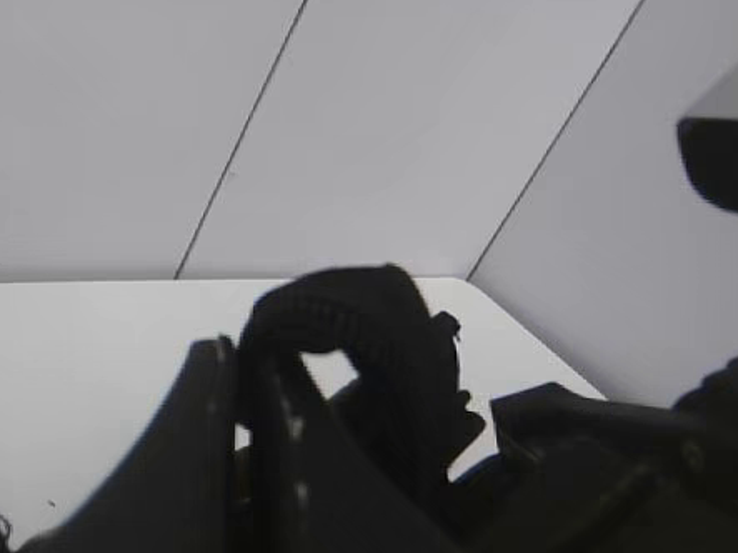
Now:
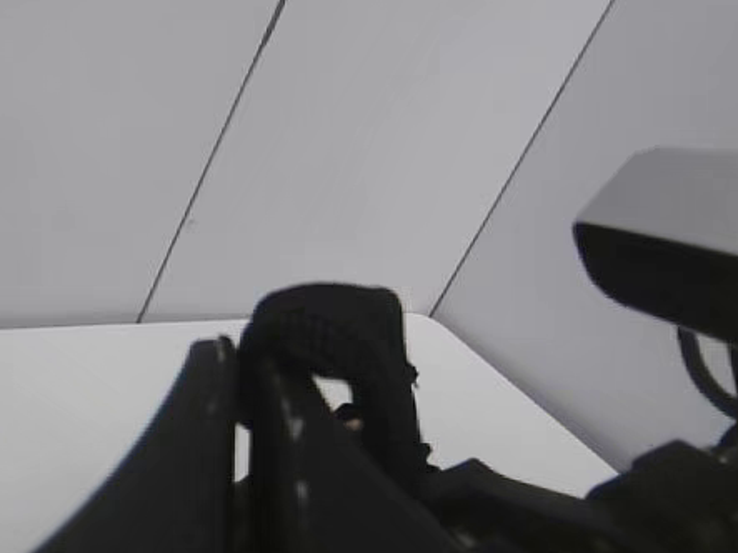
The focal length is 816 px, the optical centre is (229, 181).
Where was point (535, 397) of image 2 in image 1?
[572, 362]
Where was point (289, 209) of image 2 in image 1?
[327, 168]
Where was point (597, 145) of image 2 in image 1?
[646, 109]
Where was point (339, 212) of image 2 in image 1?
[378, 172]
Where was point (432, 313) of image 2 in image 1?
[469, 277]
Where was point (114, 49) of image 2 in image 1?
[156, 2]
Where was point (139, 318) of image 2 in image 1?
[177, 274]
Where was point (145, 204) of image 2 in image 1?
[185, 160]
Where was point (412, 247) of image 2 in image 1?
[451, 209]
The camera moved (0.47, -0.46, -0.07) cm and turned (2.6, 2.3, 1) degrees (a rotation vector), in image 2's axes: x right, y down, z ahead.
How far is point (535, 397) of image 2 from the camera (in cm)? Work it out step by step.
Same point in image 1: (572, 362)
Lens distortion: small
Without the rotation = (572, 362) rotated by (-2.6, -2.3, -1) degrees = (541, 392)
Parallax in x = 541 − 535 = 6 px, too small to triangulate
Depth by eye ≈ 78.4 cm
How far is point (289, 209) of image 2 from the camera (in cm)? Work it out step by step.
Same point in image 1: (327, 168)
Lens distortion: small
Without the rotation = (327, 168) rotated by (-2.6, -2.3, -1) degrees = (294, 204)
Parallax in x = 294 − 289 = 5 px, too small to triangulate
Depth by eye ≈ 67.3 cm
